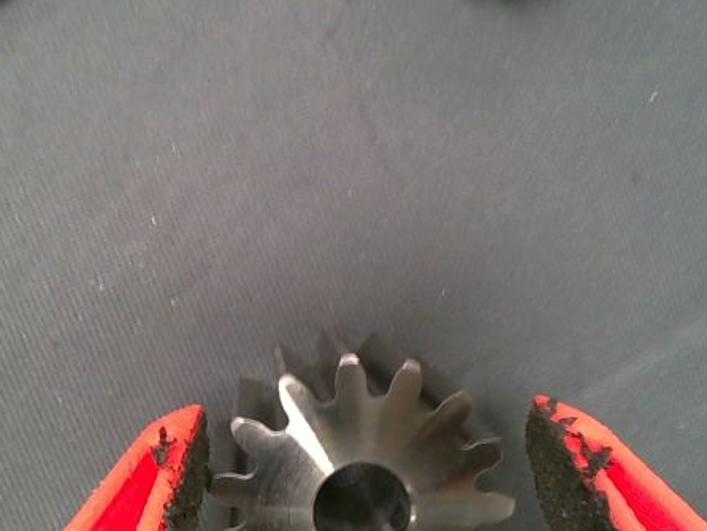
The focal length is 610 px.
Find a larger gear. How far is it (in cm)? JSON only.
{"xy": [360, 503], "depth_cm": 9.1}
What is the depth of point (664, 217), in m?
0.13
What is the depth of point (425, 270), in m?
0.13
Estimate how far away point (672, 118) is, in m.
0.13
